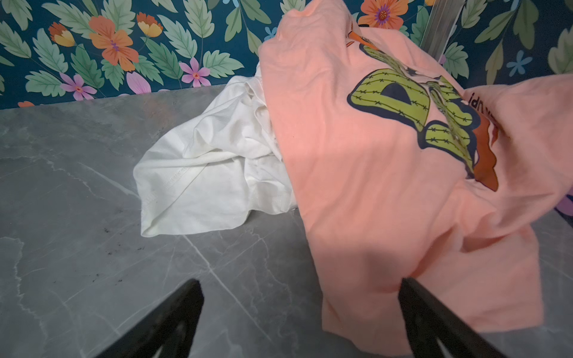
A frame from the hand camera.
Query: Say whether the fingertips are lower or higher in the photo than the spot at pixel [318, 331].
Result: Higher.
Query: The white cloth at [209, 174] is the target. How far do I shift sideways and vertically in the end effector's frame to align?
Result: 107 mm left, 24 mm down.
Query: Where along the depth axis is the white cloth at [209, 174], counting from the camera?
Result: Around 243 mm.
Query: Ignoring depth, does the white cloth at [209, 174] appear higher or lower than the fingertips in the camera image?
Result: Higher.
